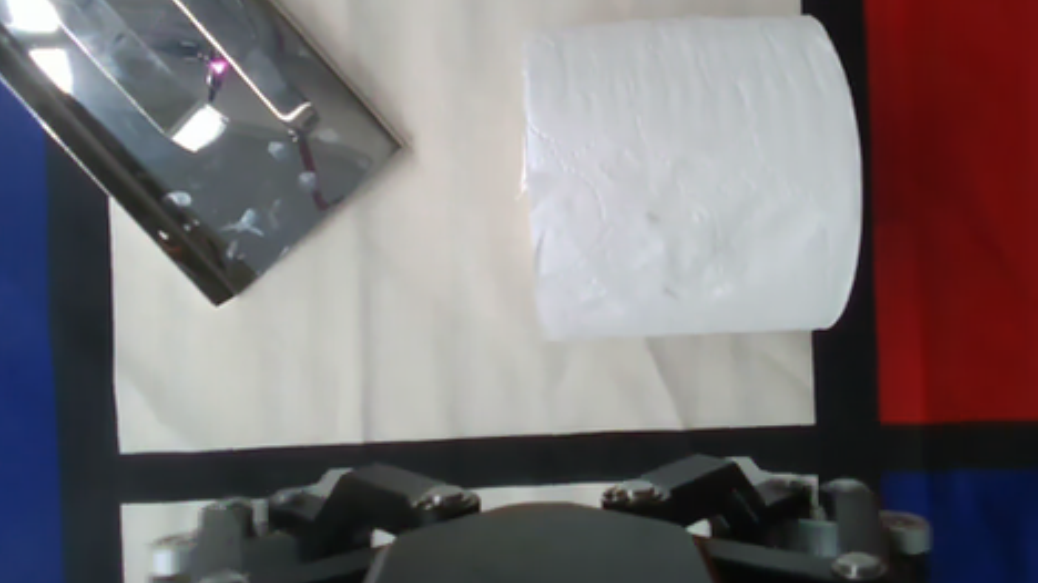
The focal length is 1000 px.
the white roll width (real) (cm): 10.9
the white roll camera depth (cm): 32.3
